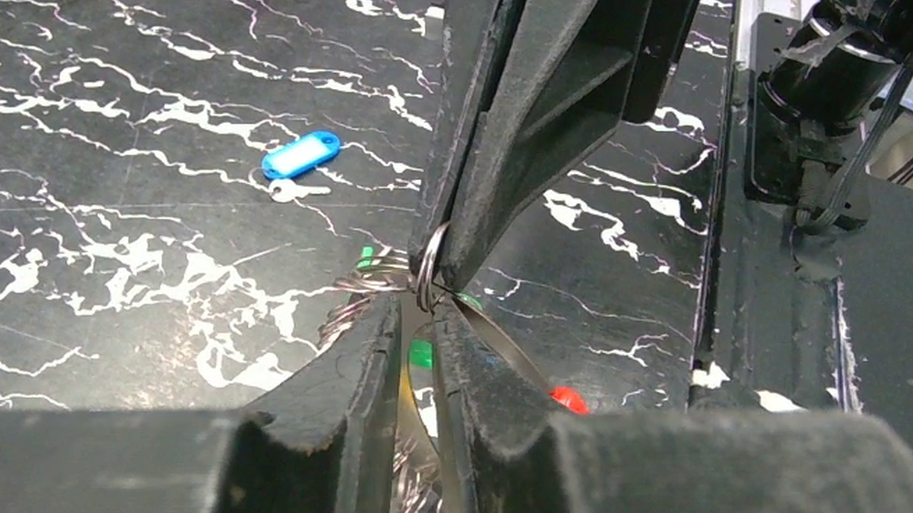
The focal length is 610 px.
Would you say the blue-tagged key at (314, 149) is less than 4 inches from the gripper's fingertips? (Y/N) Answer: N
